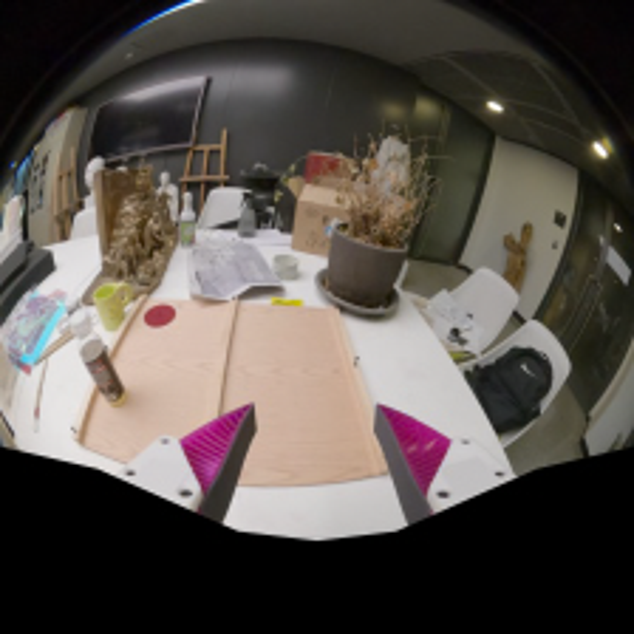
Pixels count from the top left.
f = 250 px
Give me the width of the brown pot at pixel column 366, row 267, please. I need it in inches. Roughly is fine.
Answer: Just about 7 inches.
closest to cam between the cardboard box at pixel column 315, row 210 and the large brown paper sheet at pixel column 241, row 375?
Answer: The large brown paper sheet.
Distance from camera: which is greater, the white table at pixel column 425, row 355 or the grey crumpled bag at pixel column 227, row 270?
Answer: My answer is the grey crumpled bag.
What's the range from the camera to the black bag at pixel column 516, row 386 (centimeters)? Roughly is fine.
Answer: The black bag at pixel column 516, row 386 sits about 72 centimeters away.
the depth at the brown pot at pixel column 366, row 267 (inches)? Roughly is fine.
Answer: 25 inches.
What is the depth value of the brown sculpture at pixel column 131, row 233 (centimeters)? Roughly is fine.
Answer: That's 52 centimeters.
